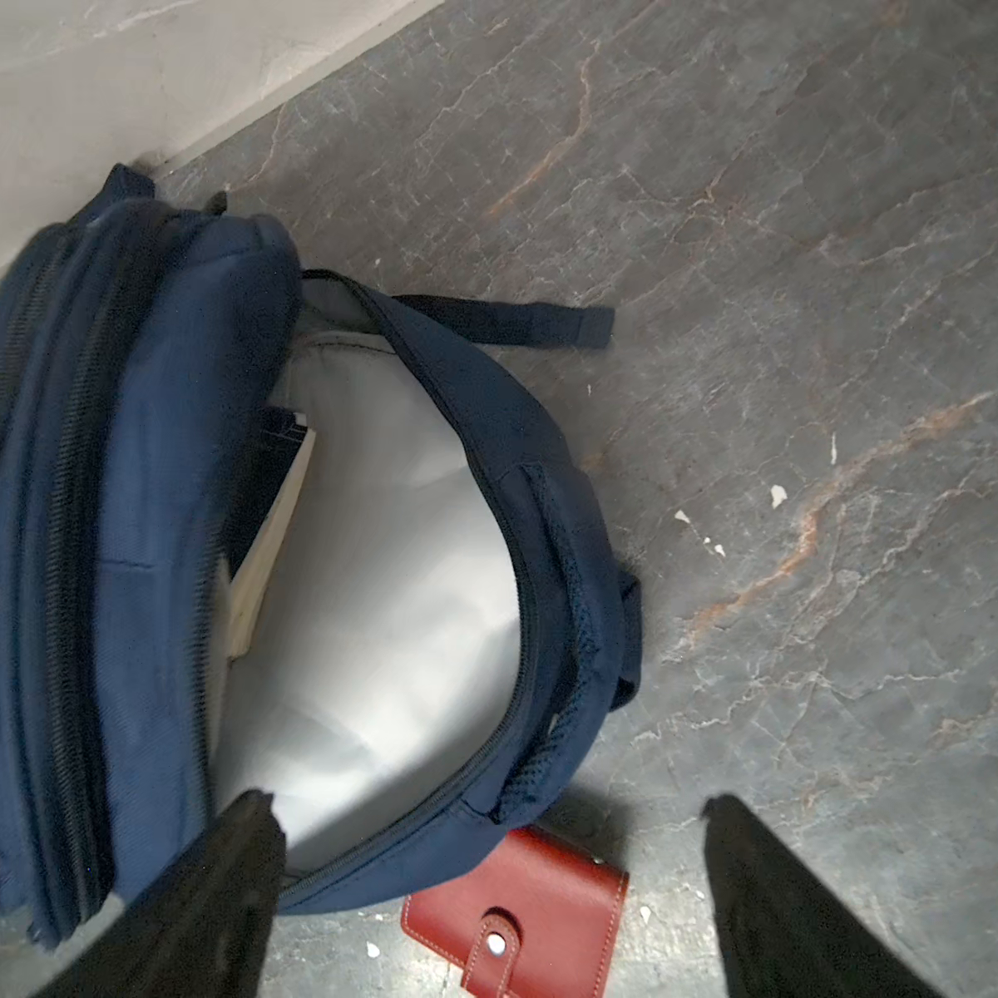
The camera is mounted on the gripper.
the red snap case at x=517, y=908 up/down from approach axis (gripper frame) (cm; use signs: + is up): -19.8
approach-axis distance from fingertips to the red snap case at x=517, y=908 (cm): 9.7
